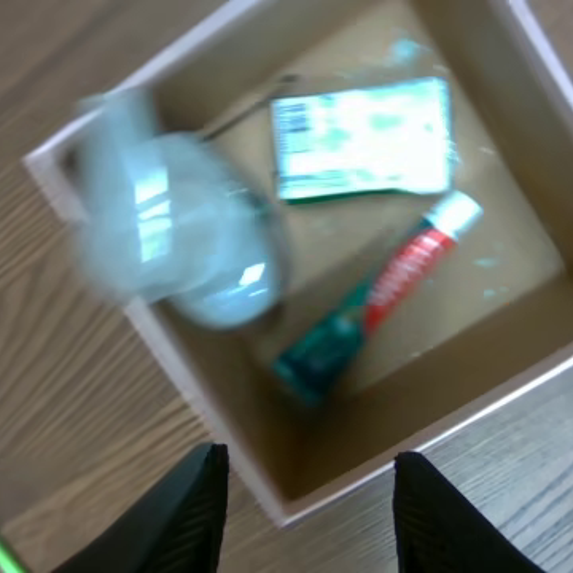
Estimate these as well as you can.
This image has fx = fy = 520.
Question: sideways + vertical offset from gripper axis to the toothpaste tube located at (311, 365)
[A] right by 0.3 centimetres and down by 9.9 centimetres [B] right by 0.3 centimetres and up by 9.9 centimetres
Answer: A

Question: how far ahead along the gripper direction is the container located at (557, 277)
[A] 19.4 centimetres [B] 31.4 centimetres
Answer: A

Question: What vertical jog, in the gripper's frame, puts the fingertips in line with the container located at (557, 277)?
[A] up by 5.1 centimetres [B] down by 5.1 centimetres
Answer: B

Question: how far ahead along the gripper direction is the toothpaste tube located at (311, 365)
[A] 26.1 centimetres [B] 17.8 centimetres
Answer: B

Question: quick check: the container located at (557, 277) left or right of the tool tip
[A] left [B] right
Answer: B

